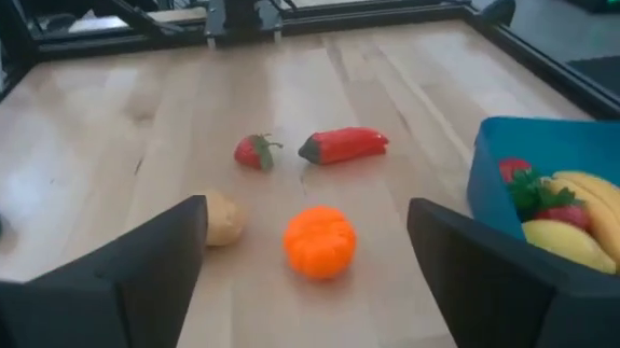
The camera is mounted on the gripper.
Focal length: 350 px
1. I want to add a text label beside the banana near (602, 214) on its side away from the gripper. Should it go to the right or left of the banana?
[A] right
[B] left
[A] right
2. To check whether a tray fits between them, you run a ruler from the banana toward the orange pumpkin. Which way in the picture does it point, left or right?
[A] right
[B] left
[B] left
